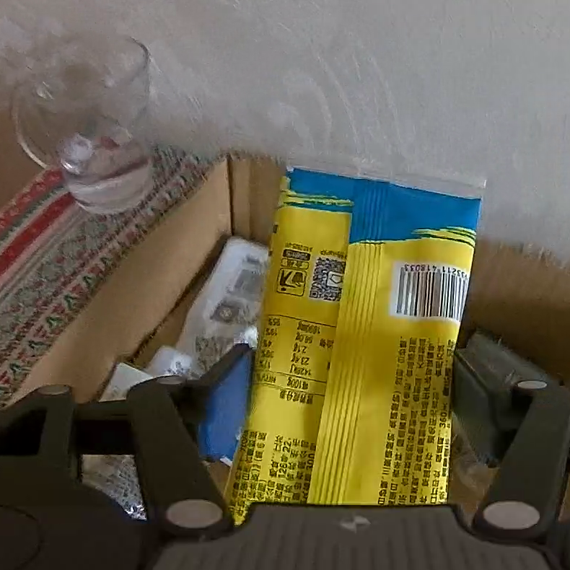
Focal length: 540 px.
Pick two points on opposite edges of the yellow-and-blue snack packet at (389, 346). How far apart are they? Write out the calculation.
Real size ≈ 3.1 cm
Edges: (335, 339), (452, 355)
Size in the image = √((452 - 335)² + (355 - 339)²) = 118 px
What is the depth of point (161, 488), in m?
0.061
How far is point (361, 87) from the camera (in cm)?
29.0
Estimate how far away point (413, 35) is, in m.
0.259
